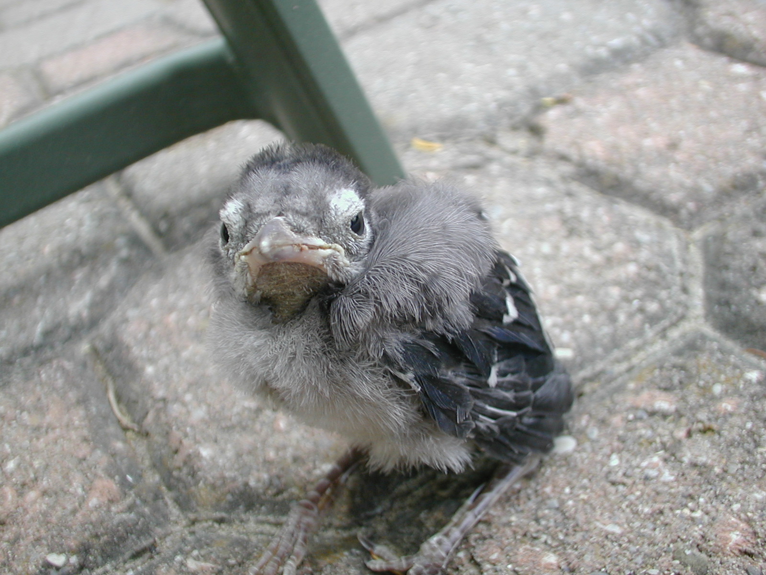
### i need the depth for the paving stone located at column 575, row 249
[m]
0.320 meters.

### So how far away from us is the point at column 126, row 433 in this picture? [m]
0.283 meters.

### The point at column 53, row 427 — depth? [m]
0.278 meters.

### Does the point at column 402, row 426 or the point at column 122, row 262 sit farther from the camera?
The point at column 122, row 262.

